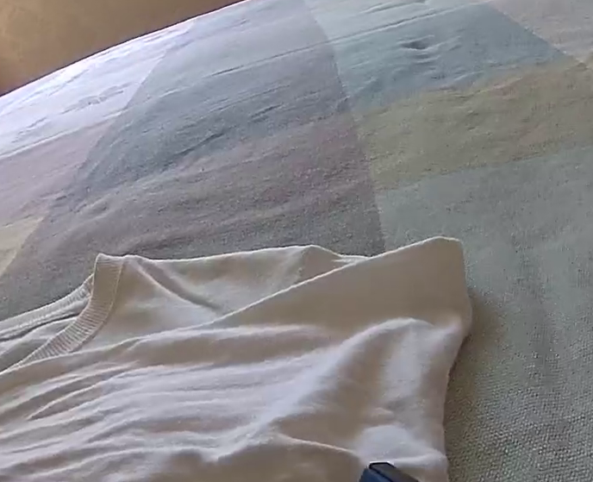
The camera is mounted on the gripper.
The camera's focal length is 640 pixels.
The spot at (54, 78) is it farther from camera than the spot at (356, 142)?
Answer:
Yep.
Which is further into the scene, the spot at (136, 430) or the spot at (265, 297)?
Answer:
The spot at (265, 297).
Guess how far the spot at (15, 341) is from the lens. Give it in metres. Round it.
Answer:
0.30 metres.
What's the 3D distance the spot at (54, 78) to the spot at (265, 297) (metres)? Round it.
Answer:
1.19 metres.
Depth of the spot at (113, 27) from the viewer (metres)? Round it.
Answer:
2.28 metres.
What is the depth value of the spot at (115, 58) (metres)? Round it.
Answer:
1.21 metres.
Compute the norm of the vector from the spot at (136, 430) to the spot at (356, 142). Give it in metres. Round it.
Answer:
0.25 metres.
